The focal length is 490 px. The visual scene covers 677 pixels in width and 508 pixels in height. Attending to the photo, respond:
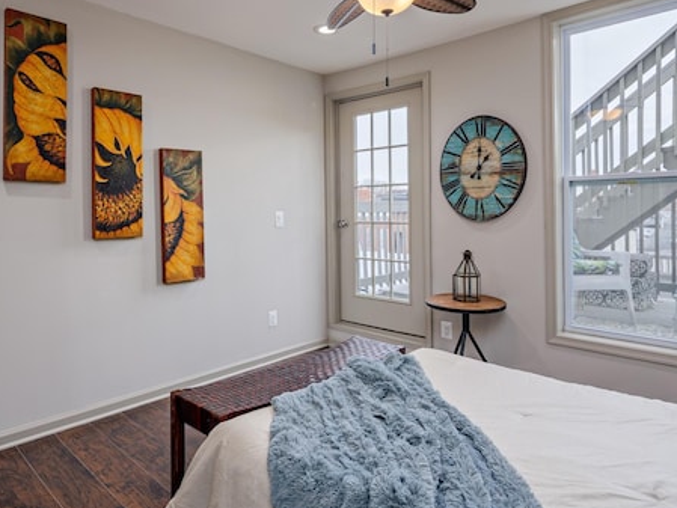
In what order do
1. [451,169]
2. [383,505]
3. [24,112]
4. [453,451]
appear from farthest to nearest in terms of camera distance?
[451,169], [24,112], [453,451], [383,505]

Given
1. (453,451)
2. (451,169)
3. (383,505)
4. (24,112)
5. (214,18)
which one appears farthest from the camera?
(451,169)

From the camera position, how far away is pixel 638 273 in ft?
9.99

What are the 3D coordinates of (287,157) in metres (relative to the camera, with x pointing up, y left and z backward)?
(0.81, 0.43, -4.03)

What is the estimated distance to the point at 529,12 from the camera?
3.11 meters

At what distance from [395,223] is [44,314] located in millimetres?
2664

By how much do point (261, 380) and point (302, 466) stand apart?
785 mm

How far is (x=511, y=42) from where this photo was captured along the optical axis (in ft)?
10.8

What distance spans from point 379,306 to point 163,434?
6.99 feet

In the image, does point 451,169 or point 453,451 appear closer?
point 453,451

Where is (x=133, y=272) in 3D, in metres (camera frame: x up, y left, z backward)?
(-0.11, 1.31, -3.01)

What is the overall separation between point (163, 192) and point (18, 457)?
1686mm

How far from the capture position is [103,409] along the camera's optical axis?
9.42ft

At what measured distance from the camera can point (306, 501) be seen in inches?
50.4

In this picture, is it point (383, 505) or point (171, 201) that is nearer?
point (383, 505)

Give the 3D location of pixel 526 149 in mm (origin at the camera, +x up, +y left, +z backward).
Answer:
(686, -1230, -3293)

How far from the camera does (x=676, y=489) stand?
130cm

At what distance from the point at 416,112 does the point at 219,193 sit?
1688 mm

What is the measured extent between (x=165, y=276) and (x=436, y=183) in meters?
2.09

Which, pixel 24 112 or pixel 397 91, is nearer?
pixel 24 112

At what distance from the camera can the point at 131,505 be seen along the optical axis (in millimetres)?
2013

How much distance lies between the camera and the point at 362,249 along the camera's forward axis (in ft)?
14.3

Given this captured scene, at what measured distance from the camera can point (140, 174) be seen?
2981 millimetres
